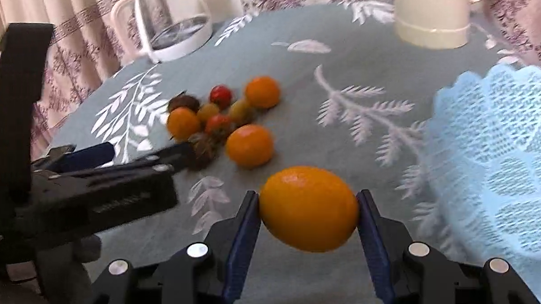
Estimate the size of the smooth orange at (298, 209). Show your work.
True span ≈ 4.1 cm
Edges: (259, 209), (358, 209)
Span in pixels = 358 − 259 = 99 px
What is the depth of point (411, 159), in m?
0.215
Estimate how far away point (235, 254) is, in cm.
7.7
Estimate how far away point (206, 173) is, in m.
0.243
